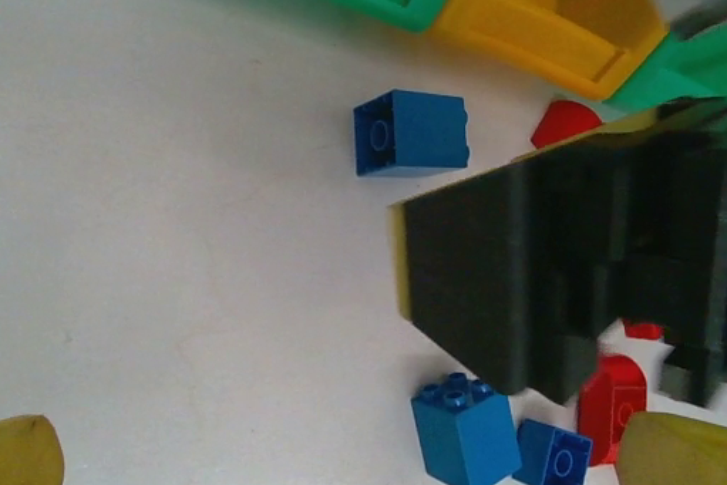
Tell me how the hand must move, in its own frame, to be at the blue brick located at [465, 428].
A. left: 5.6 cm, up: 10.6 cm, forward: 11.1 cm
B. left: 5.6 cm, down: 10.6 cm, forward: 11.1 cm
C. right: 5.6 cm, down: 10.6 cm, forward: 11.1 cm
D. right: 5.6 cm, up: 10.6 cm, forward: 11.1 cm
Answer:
C
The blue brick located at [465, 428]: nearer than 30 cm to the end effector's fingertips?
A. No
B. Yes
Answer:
B
